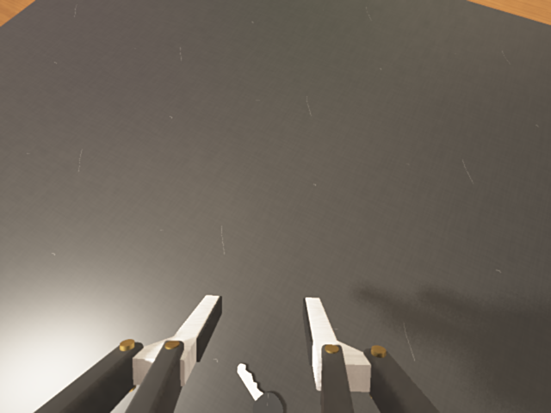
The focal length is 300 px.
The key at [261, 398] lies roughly 120 millimetres from the fingertips.
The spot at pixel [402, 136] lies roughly 253 millimetres from the fingertips.
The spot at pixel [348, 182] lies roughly 183 millimetres from the fingertips.
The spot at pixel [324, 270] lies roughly 125 millimetres from the fingertips.
